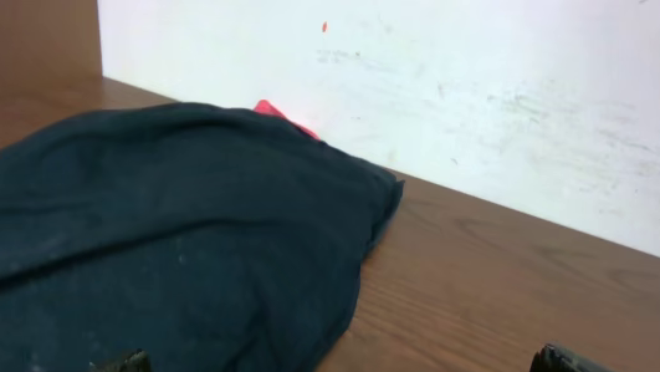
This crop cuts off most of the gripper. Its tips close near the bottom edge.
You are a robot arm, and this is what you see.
Relative to my gripper, is the garment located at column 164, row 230 on the left or the right?
A. left
B. right
A
Estimate how far from the lens the garment is.
A. 0.127 metres
B. 0.253 metres
B
